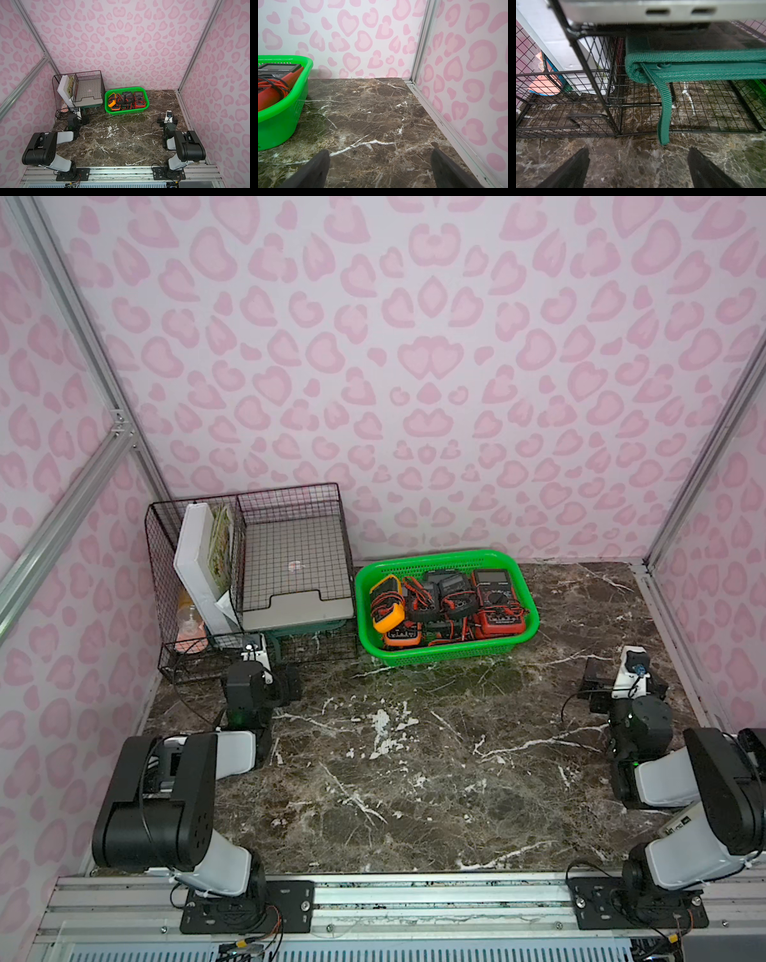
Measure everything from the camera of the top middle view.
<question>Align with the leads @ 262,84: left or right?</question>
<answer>left</answer>
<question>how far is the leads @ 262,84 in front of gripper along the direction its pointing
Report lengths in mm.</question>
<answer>around 94 mm</answer>
